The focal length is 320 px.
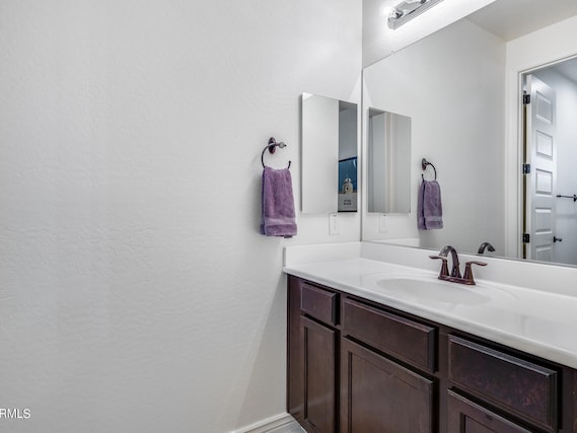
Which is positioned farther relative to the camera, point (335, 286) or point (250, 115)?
point (250, 115)

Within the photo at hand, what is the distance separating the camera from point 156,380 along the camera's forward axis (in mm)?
1386

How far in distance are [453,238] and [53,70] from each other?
182 cm

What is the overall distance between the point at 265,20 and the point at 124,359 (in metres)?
1.72

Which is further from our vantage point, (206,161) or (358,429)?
(206,161)

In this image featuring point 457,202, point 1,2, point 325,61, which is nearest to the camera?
point 1,2

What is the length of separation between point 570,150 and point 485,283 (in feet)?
1.91

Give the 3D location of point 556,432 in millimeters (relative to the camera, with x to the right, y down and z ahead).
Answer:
(584, 471, 704)

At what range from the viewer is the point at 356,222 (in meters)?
1.99

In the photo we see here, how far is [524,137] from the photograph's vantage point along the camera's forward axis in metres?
1.29

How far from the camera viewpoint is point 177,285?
1425 mm

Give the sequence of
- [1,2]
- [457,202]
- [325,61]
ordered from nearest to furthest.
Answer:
[1,2]
[457,202]
[325,61]

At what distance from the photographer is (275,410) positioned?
5.60 feet

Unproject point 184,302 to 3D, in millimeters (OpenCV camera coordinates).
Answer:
(-475, 391, 1441)

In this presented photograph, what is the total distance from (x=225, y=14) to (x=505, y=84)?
50.6 inches

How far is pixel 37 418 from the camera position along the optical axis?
117cm

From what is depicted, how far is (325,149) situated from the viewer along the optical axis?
183cm

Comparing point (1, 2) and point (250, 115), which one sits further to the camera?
point (250, 115)

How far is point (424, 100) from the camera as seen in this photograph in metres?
1.70

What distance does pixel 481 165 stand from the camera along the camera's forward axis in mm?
1427

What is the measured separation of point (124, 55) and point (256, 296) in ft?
4.03

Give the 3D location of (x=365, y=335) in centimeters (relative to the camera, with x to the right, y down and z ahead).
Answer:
(29, 44, 120)

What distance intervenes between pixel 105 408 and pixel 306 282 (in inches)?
38.8
